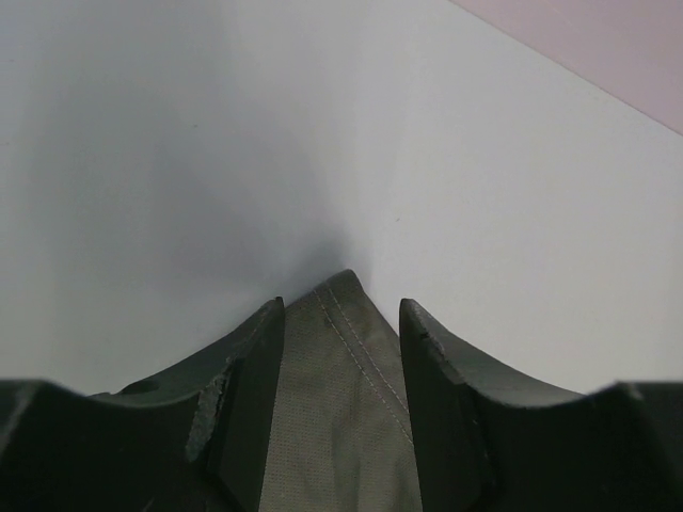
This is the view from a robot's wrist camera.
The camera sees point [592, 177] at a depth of 9.6 in.
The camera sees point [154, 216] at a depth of 5.3 in.
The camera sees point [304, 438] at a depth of 6.6 in.
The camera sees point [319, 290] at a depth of 6.6 in.
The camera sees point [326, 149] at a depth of 6.4 in.
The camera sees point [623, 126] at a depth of 10.1 in.
